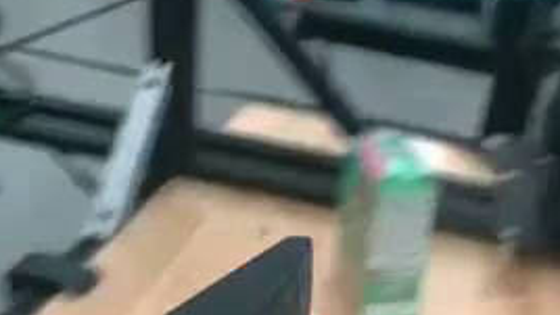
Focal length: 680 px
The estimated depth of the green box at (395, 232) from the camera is 42.6 cm.
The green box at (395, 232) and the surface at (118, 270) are 21.6 cm apart.
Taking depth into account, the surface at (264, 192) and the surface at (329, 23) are 42.0 cm apart.
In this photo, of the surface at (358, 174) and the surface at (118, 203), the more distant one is the surface at (118, 203).
